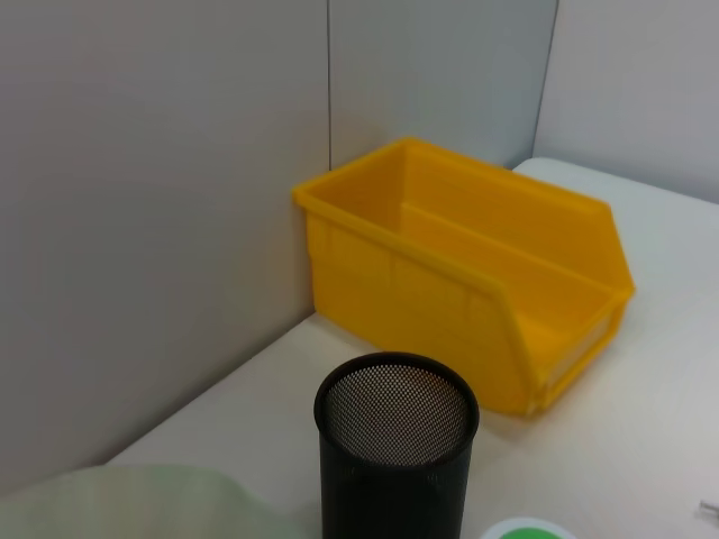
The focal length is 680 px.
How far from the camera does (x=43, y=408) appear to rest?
39.4 centimetres

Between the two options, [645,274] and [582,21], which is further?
[582,21]

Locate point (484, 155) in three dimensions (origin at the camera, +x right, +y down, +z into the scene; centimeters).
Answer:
(14.7, -13.1, 76.3)

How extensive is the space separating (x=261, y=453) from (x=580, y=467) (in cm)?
20.6

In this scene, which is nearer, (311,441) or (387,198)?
(311,441)

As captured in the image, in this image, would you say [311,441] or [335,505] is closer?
[335,505]

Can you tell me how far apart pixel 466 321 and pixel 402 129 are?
0.740 feet

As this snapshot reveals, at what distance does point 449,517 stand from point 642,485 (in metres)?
0.154

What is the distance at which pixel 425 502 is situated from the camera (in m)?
0.327

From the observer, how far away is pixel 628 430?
470 millimetres

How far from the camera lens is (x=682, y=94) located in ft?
2.431

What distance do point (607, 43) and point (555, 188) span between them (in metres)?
0.344

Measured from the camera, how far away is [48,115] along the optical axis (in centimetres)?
33.7

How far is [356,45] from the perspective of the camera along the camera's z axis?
50.9 centimetres

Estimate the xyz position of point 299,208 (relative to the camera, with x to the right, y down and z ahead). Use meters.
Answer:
(-0.040, -0.049, 0.520)

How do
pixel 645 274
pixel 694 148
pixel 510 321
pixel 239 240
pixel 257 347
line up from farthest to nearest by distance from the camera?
pixel 694 148, pixel 645 274, pixel 257 347, pixel 239 240, pixel 510 321

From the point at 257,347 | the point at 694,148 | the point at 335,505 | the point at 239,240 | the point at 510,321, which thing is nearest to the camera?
the point at 335,505

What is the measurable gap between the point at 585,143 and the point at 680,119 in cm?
10.6

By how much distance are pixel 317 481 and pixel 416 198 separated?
10.57 inches

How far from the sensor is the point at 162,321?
44.6cm

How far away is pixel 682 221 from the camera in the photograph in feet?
2.315

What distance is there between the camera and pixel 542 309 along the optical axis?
551 mm

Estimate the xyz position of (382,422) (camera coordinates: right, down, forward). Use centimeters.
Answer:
(1.8, 8.8, 40.2)
